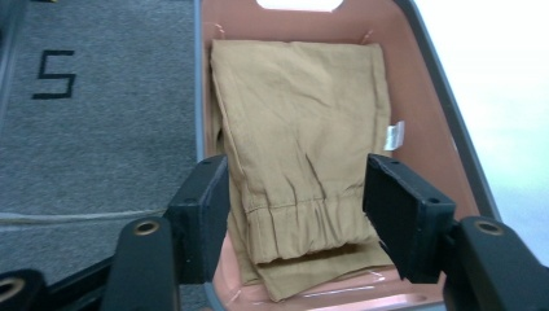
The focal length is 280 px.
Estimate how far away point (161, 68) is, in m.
1.06
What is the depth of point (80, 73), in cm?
101.2
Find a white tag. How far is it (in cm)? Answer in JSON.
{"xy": [395, 136], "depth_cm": 26.8}
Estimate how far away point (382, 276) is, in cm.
23.7
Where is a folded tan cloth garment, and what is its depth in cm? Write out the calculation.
Pixel: (301, 149)
Endpoints: (295, 42), (322, 282)
Span in pixels = √((322 − 295)² + (282 − 42)²) = 242 px
Real span ≈ 23.2 cm
Depth = focal length × real span / span in pixels = 280 × 23.2 / 242 = 26.8 cm
